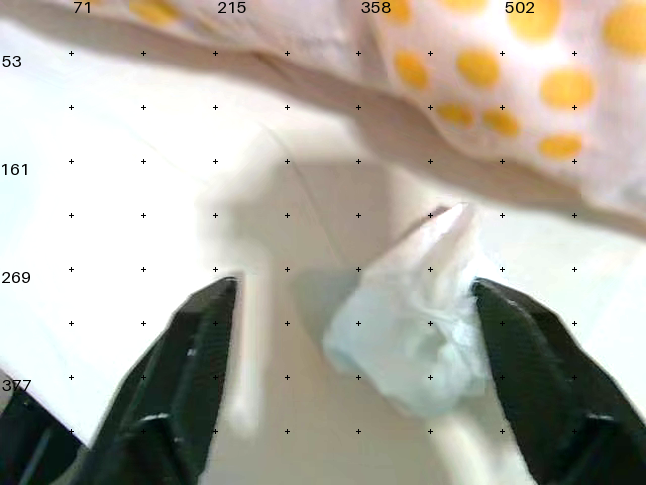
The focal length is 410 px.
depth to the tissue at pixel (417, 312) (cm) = 10
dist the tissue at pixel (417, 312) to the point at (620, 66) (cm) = 7
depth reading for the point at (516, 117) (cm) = 10
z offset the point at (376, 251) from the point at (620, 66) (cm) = 4
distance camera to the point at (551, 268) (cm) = 11
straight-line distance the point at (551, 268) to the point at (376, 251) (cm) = 5
